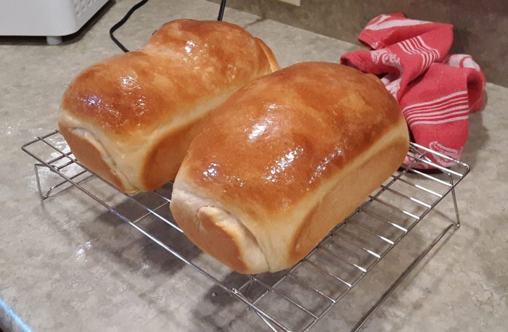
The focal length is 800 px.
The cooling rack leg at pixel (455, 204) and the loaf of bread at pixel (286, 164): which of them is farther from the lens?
The cooling rack leg.
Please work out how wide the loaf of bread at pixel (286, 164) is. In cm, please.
13 centimetres.
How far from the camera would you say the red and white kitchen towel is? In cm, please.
84 centimetres.
